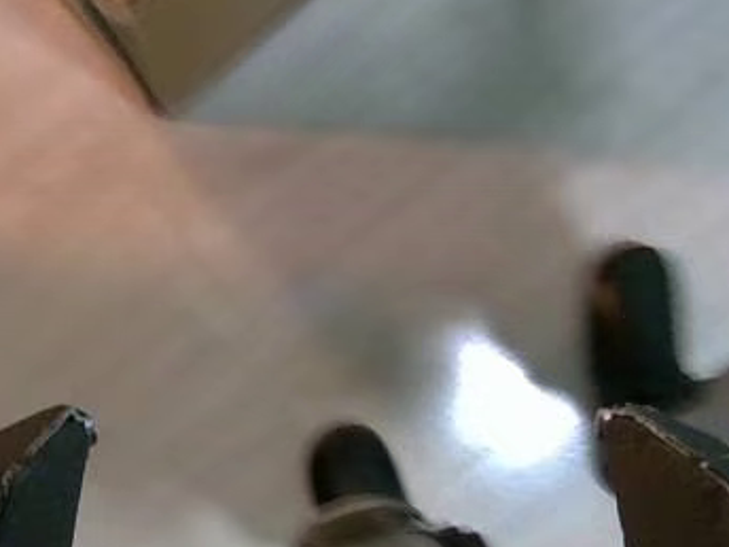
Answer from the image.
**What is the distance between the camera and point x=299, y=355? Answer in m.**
0.618 m

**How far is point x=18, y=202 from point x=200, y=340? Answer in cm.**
16.9 cm

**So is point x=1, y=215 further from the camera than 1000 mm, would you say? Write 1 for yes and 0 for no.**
0

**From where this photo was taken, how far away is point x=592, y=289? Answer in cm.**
63.6 cm

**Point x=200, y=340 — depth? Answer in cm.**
61.4 cm

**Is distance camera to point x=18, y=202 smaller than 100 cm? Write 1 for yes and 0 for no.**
1

